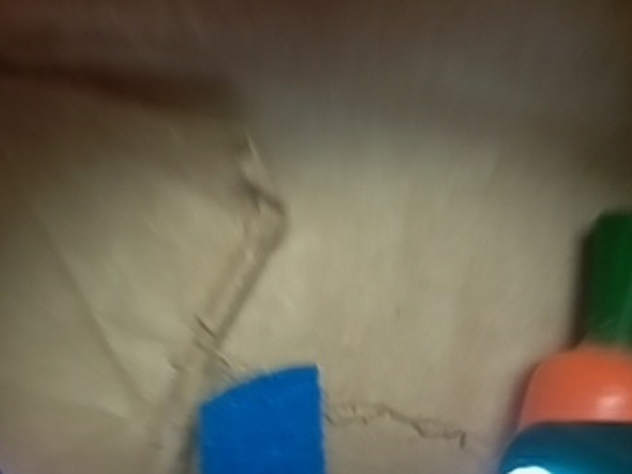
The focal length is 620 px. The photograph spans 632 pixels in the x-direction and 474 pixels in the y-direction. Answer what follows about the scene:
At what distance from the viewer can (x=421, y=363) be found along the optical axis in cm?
14.9

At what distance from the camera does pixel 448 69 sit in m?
0.15

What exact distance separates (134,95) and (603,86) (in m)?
0.11

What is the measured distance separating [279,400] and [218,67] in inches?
3.26

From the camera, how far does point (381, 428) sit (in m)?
0.15

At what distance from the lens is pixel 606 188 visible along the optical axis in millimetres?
159

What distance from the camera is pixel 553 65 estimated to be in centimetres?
14.8

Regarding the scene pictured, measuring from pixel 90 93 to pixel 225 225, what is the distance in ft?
0.16

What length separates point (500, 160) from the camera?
16.0 centimetres

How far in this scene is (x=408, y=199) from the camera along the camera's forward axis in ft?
0.51

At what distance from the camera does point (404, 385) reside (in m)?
0.15

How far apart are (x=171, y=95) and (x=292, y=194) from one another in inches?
1.55

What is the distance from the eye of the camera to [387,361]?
14.8cm

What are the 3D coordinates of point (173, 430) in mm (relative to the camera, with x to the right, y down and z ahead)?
(-32, 44, 136)

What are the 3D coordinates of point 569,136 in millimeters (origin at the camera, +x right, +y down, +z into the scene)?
(62, -24, 158)

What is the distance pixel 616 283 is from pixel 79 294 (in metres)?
0.12

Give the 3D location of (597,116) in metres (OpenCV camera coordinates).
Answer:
(0.067, -0.029, 0.155)
